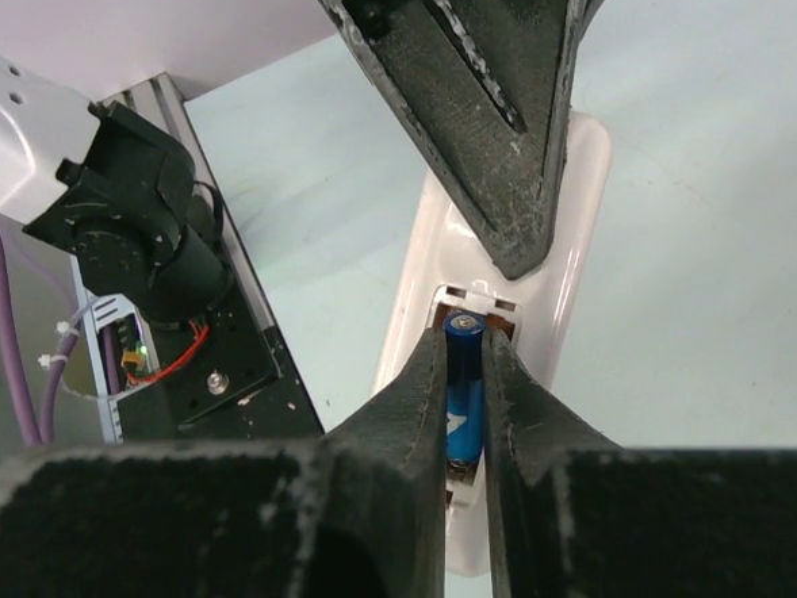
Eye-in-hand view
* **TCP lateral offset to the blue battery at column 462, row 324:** left 0.001 metres
